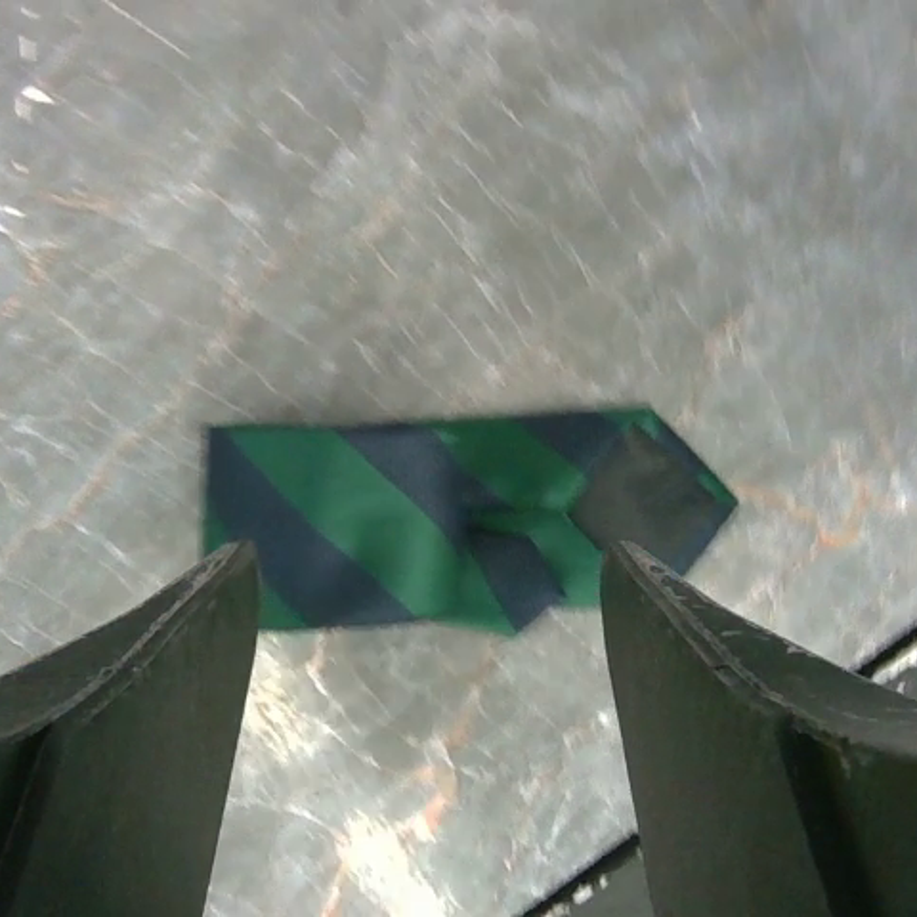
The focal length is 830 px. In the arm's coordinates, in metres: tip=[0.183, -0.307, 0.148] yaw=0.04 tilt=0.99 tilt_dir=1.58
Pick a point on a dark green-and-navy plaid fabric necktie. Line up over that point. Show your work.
Dark green-and-navy plaid fabric necktie: pixel (446, 520)
Going straight down, the gripper lands at: (417, 558)
Offset right in the image ~ 0.007 m
Offset up in the image ~ 0.011 m
Image right, in the arm's axes = (cos(yaw), sin(yaw)) = (cos(0.04), sin(0.04)) = (0.999, 0.040)
Image up, in the arm's axes = (-sin(yaw), cos(yaw)) = (-0.040, 0.999)
Move = offset right * image right + offset up * image up = 0.007 * (0.999, 0.040) + 0.011 * (-0.040, 0.999) = (0.007, 0.011) m
New position = tip + move = (0.183, -0.307) + (0.007, 0.011) = (0.190, -0.296) m
Distance to move = sqrt(0.007**2 + 0.011**2) = 0.013 m
Lined up before moving (within 0.02 m)? 0.013 < 0.02, so yes
